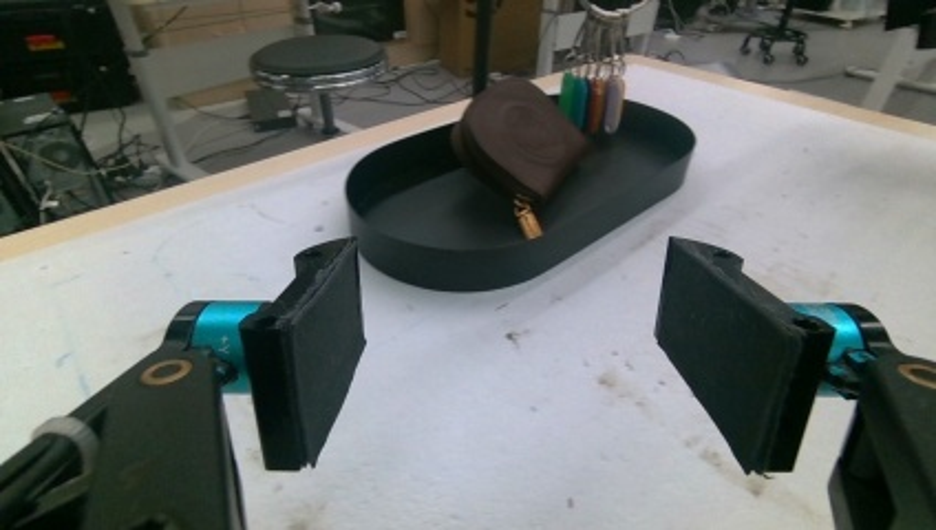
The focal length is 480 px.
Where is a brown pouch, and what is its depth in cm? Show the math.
Pixel: (517, 142)
Opposite edges: (475, 98), (557, 187)
Size in the image = √((557 - 475)² + (187 - 98)²) = 121 px
Physical size ≈ 8.4 cm
Distance from the camera = focal length · physical size / size in the image = 480 · 8.4 / 121 = 33.3 cm
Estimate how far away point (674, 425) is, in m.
0.207
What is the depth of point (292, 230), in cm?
32.3
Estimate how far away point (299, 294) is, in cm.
7.9
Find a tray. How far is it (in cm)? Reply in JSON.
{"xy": [433, 226], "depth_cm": 32.6}
